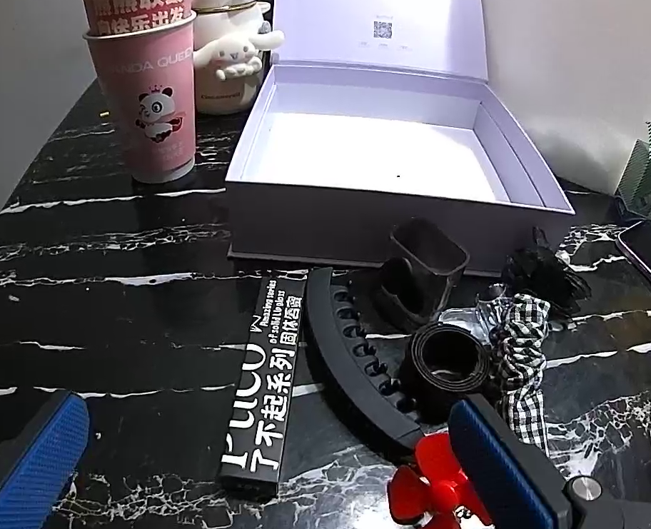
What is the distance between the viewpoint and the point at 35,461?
7.0 centimetres

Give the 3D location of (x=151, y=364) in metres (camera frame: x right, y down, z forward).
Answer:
(-0.093, 0.055, 0.219)

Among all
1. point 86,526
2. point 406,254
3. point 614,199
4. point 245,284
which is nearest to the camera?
point 86,526

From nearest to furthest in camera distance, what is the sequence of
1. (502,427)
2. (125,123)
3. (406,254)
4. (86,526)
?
1. (502,427)
2. (86,526)
3. (406,254)
4. (125,123)

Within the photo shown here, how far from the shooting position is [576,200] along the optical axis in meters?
0.371

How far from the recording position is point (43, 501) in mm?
70

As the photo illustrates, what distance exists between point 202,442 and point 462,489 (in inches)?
4.76

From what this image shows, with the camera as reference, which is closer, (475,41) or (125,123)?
(125,123)

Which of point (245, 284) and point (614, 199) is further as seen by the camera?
point (614, 199)

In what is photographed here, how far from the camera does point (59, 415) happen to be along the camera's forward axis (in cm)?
8.5

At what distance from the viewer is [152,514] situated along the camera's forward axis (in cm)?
16.1

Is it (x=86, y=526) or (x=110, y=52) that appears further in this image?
(x=110, y=52)

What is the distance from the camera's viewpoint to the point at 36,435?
75 millimetres

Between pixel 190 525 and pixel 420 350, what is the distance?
0.443 feet

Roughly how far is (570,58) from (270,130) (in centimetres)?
30.6

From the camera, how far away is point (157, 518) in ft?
0.525

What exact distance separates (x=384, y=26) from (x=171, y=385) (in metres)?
0.387

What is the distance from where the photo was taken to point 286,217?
0.262 meters

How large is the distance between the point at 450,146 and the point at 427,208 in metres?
0.187

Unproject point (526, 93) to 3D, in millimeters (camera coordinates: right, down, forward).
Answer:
(207, -169, 386)

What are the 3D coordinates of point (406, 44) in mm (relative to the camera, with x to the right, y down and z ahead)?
(88, -222, 403)

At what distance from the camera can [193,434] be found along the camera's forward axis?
0.193 meters

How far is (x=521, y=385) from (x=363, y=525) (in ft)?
0.306
